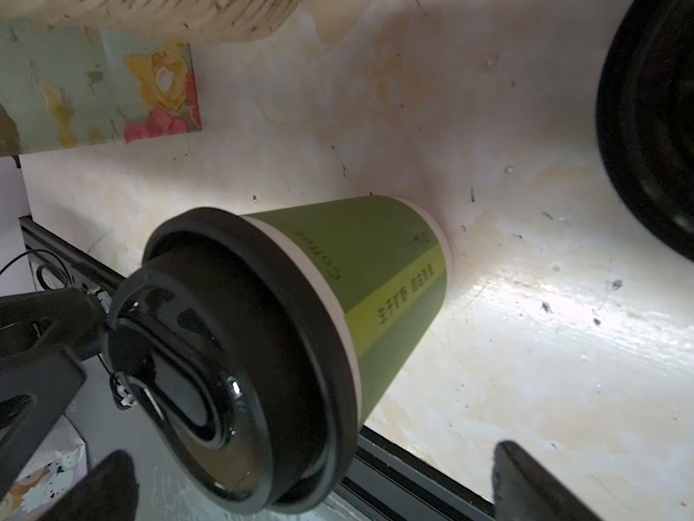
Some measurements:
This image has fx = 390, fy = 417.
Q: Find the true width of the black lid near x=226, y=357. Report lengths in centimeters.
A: About 8.7 centimeters
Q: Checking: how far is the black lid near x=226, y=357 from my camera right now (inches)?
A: About 3.8 inches
